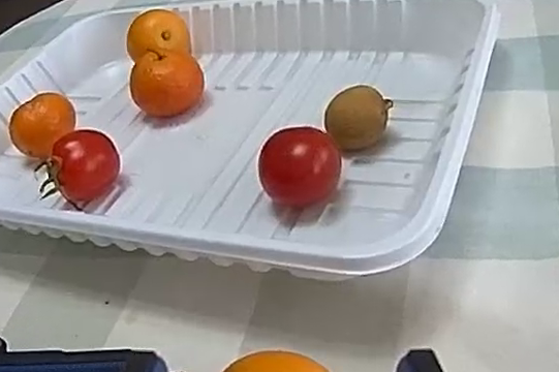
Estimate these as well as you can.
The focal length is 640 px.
In a 1x2 grid whose cells are indexed by decreasing x, which cell contains the stemmed tomato at pixel (85, 164), column 1 or column 0? -> column 1
Poking the white tray at pixel (443, 204) so it moves away from the image's vertical centre line: left or right side? -> left
Which edge of the image, right or left, should be trimmed inward to remove the stemmed tomato at pixel (85, 164) while keeping the brownish-green fruit at pixel (359, 118)? -> left
